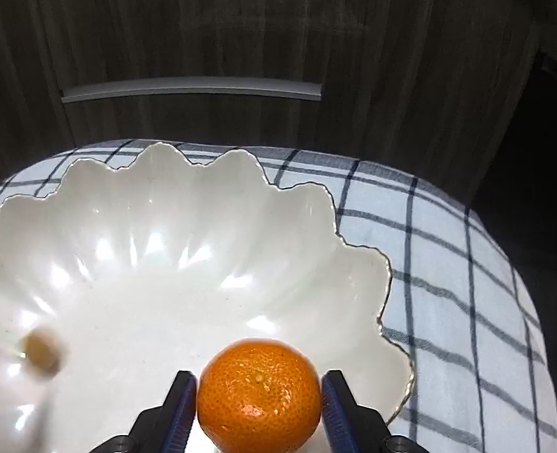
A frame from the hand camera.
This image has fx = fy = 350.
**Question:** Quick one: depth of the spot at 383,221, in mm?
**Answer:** It's roughly 292 mm from the lens.

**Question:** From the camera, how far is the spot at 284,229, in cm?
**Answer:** Roughly 22.1 cm from the viewpoint.

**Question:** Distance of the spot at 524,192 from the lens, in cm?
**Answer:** About 54.5 cm.

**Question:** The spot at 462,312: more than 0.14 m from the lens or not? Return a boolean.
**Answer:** True

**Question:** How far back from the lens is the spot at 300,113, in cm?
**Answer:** 69.0 cm.

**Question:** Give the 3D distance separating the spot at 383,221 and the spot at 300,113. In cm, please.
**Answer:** About 46.1 cm, straight-line.

